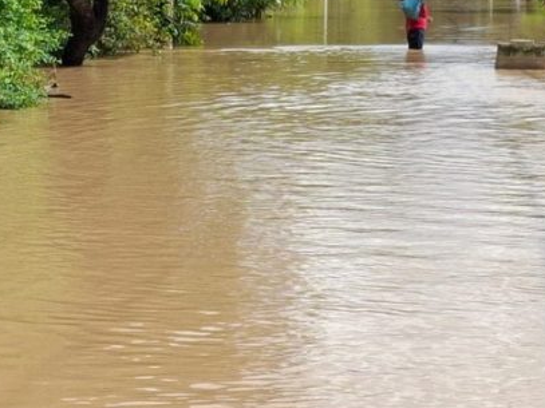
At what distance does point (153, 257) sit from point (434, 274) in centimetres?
185

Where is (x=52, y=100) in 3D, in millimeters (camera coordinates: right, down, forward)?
(-2845, -1337, 20954)

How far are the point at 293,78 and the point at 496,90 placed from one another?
3614 millimetres

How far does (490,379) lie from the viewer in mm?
7454

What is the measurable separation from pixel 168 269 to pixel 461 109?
10.4 m

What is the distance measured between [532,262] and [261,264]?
5.63ft

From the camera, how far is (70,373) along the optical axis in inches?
298

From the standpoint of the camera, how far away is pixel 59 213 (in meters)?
12.1

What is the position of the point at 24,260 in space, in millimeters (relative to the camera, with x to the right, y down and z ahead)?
(-1567, 354, 10286)

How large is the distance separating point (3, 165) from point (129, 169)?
1153 millimetres

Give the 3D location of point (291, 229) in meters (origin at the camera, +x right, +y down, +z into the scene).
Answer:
(0.13, 0.18, 11.41)

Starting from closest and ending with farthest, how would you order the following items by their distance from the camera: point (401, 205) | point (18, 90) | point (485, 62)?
point (401, 205) → point (18, 90) → point (485, 62)

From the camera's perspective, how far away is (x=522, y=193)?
13.1 metres

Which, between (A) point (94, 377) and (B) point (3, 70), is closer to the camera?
(A) point (94, 377)

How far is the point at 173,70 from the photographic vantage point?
26623 millimetres

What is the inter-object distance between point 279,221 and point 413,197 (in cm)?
155

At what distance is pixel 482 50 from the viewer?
32.6m

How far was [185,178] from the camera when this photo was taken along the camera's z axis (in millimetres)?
13937

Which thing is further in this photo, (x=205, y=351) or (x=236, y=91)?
(x=236, y=91)

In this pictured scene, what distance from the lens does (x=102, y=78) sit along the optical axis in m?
24.9

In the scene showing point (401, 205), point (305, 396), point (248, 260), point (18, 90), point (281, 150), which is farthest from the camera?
point (18, 90)

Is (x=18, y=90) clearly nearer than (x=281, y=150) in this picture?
No

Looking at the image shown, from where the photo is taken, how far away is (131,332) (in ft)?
27.6
